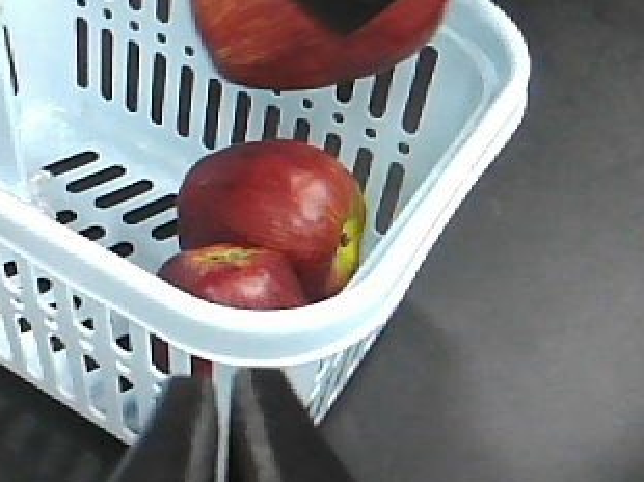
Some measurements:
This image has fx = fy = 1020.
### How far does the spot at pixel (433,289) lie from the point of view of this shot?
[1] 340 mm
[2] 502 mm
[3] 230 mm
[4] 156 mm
[2]

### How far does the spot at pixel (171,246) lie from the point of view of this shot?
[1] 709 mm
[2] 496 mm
[2]

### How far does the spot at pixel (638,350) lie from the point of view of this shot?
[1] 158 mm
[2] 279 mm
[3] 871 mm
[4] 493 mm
[4]

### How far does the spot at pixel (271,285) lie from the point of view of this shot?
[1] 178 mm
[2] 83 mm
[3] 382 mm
[3]

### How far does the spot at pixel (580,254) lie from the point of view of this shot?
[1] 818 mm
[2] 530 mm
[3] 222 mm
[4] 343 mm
[2]

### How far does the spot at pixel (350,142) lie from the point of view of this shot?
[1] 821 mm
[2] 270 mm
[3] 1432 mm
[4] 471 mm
[4]

